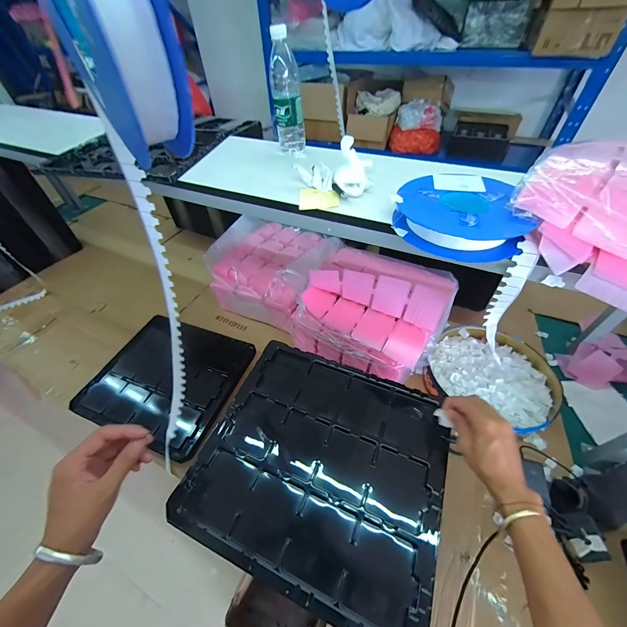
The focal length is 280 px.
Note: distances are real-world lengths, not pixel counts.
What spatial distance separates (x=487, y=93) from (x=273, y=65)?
2.073 m

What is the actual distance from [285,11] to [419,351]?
7.442 ft

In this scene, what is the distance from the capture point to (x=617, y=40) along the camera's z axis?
3.857ft

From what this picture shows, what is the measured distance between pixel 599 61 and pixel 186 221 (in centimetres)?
197.3

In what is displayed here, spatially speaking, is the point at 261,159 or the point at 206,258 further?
the point at 206,258

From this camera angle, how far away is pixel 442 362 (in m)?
0.774

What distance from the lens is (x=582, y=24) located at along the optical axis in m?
1.169

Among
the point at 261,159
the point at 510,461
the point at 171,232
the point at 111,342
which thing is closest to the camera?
the point at 510,461

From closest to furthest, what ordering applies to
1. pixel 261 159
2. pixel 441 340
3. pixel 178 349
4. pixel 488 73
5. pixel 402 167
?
pixel 178 349
pixel 402 167
pixel 261 159
pixel 441 340
pixel 488 73

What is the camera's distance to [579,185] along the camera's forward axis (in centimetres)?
38.0

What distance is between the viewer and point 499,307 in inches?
19.46

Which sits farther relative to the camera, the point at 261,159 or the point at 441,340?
the point at 441,340

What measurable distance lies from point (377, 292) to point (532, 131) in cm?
212.8

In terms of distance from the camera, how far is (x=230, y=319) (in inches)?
37.76

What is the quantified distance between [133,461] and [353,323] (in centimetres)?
49.0

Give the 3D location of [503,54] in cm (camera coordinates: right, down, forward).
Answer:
(101.1, -138.3, 150.0)

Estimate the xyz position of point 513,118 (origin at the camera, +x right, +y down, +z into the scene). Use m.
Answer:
(1.315, -1.279, 1.847)

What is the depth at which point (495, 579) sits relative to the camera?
20.17 inches

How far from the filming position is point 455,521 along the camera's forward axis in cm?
56.4

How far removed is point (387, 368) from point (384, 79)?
2113 mm

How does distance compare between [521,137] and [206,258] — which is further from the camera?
[521,137]

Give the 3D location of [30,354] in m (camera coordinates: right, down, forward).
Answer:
(-0.920, 0.133, 0.915)

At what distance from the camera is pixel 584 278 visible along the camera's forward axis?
0.378 m
